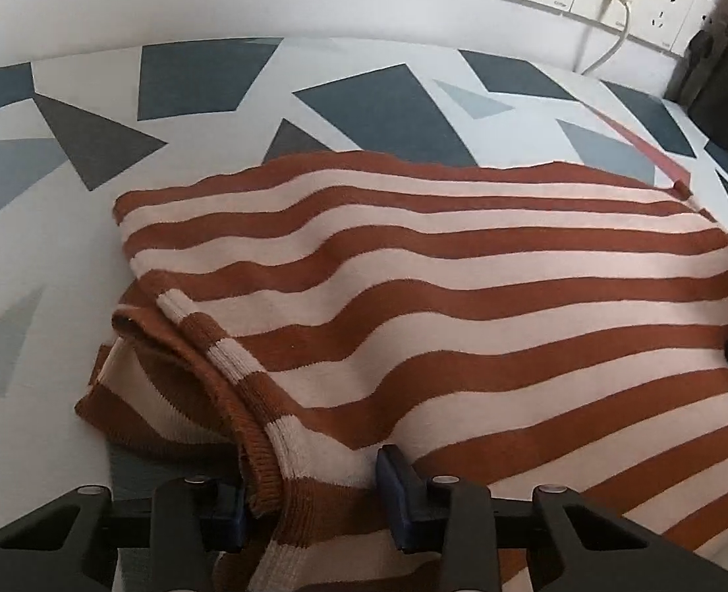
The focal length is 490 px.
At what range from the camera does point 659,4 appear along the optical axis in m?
0.384

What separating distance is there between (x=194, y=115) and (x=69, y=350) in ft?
0.540

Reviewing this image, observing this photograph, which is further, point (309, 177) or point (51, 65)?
point (51, 65)

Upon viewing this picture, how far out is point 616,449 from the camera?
0.144 m

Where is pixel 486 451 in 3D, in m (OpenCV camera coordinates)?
(0.036, 0.045, 0.136)

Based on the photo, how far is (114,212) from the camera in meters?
0.195

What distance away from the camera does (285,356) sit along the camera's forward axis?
14.9 centimetres

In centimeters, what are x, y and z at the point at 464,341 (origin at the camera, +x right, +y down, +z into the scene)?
(3.3, 1.4, 15.9)

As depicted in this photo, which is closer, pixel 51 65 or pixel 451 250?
pixel 451 250

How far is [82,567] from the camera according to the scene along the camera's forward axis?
0.058 metres

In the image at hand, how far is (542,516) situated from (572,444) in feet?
0.231

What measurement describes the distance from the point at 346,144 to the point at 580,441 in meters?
0.203

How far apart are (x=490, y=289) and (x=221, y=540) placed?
131mm

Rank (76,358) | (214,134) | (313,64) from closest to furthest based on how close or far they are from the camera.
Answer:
1. (76,358)
2. (214,134)
3. (313,64)

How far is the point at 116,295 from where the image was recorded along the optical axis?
18.8 cm

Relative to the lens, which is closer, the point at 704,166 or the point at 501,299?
the point at 501,299

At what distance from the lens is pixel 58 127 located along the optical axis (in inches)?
9.70

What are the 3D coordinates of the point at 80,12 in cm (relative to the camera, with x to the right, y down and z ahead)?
(-20.6, -22.2, 28.0)

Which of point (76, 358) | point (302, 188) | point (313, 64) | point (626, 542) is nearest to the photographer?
point (626, 542)

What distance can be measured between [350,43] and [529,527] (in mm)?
373

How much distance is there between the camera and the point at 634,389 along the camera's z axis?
6.32 inches

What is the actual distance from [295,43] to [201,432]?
0.315m

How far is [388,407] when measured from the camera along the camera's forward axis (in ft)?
0.460
